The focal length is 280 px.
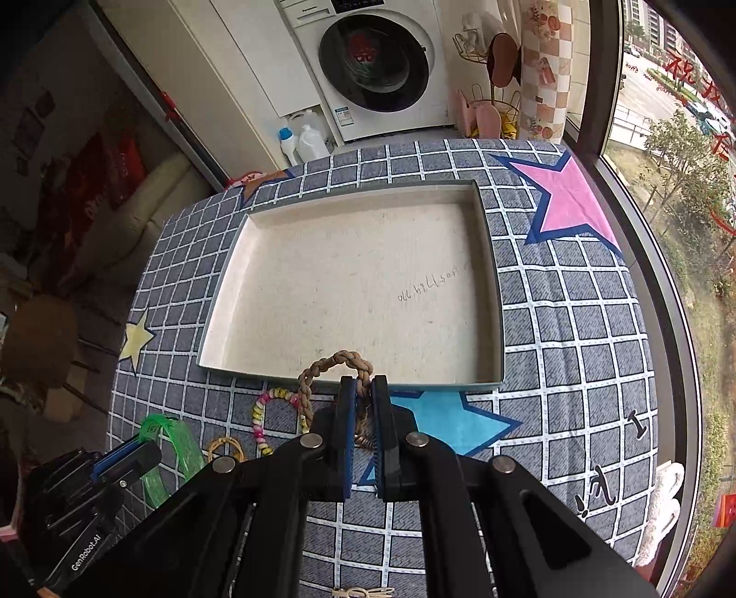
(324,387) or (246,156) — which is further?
(246,156)

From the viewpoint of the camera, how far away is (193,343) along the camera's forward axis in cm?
32.3

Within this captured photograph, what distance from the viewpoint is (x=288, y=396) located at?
0.822 feet

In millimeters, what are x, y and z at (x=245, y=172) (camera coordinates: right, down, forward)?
(-523, -647, 1099)

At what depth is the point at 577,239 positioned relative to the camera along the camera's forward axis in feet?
0.770

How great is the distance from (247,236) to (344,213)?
0.132 m

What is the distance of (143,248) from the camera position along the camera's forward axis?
3.112ft

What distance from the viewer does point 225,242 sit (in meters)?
0.385

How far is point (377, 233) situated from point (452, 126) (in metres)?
1.309

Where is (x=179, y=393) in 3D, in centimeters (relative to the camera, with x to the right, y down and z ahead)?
(-23.0, 10.2, 29.8)

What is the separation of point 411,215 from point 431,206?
2.6 centimetres

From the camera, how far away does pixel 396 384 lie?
0.201 m

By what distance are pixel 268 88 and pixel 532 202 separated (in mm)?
1354

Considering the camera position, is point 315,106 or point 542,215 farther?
point 315,106

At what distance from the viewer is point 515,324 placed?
0.222m

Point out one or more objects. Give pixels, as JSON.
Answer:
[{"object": "thin gold ring", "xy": [226, 446]}, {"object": "braided brown bracelet", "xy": [321, 368]}, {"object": "pastel bead bracelet", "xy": [259, 414]}]

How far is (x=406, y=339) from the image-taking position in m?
0.244

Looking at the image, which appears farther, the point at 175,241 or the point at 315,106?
the point at 315,106
